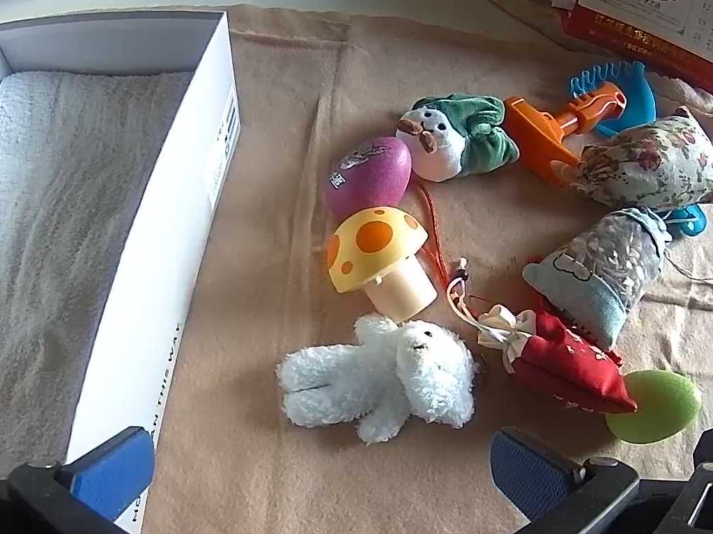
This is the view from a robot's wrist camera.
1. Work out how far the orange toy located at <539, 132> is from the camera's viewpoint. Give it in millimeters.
363 mm
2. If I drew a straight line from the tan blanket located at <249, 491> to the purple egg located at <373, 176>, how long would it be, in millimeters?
210 mm
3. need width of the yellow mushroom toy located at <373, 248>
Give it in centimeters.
5.3 cm
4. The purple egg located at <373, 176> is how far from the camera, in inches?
13.0 in
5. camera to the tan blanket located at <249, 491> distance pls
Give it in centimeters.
29.1 cm
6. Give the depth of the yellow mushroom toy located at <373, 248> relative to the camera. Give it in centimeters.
29.5 cm
